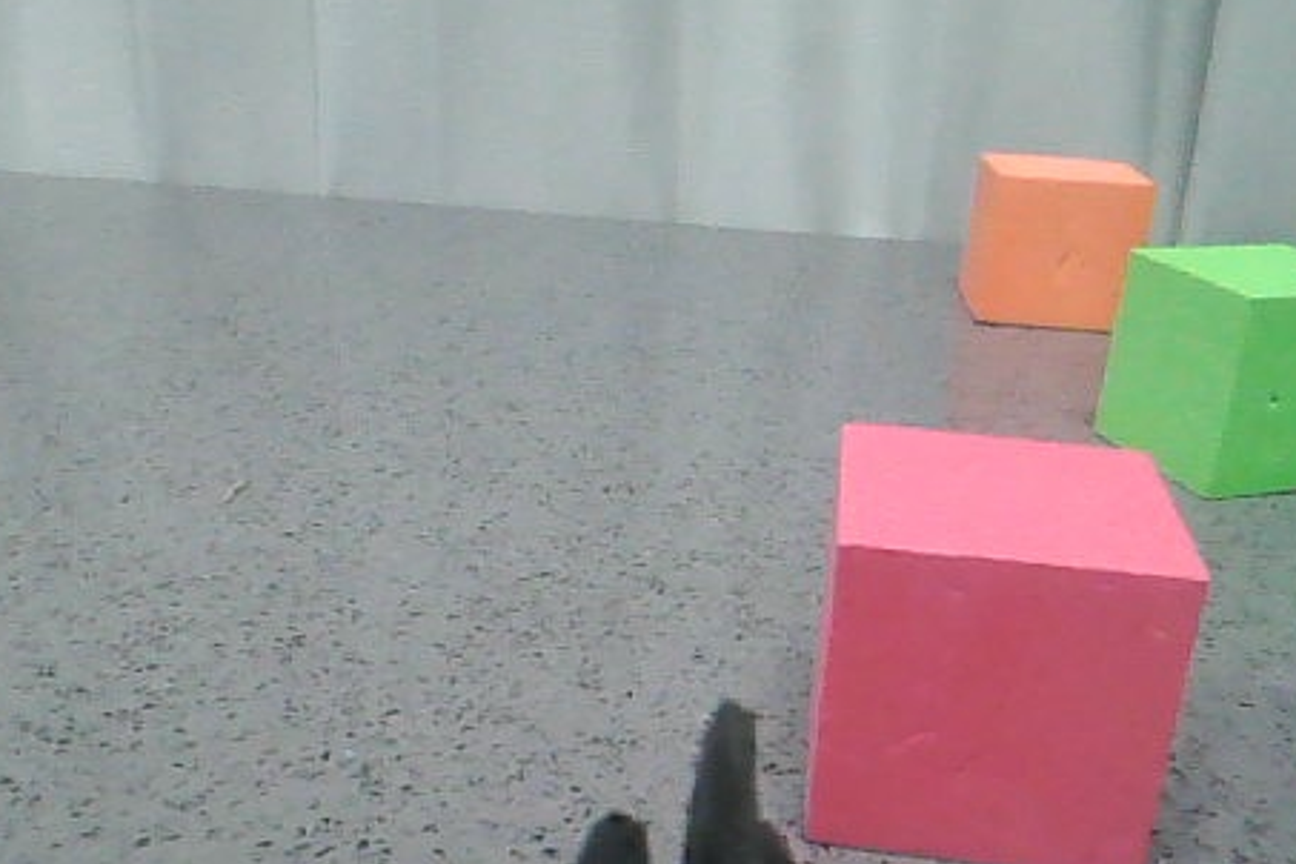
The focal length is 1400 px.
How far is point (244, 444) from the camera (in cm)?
41.5
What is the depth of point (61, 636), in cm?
30.6
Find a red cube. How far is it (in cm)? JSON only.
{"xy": [1017, 579], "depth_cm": 22.9}
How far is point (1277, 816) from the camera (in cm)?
27.3
